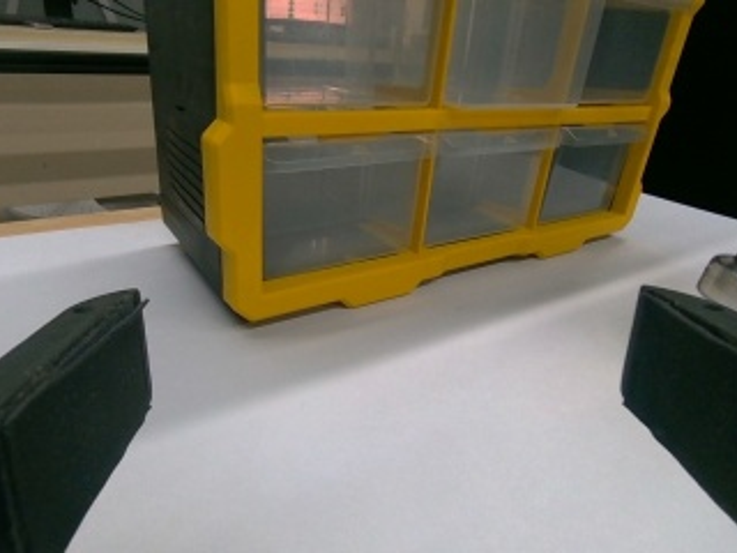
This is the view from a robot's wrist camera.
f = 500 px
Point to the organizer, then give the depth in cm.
(443, 148), 30.7 cm
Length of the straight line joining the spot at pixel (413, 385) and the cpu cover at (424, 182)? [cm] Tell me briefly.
I don't see any cpu cover in this image.
